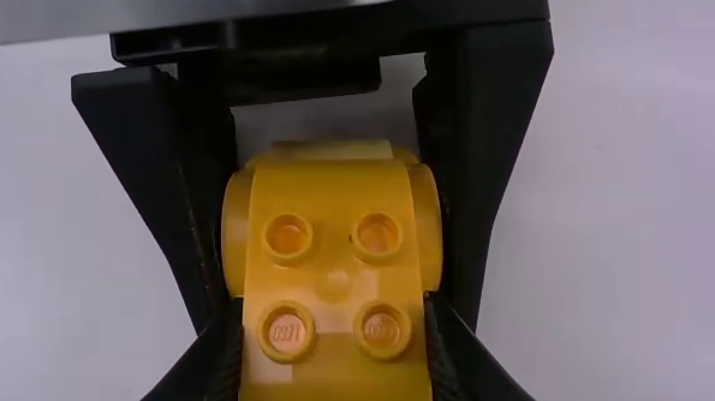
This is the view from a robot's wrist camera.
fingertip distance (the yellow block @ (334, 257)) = 0.7 in.
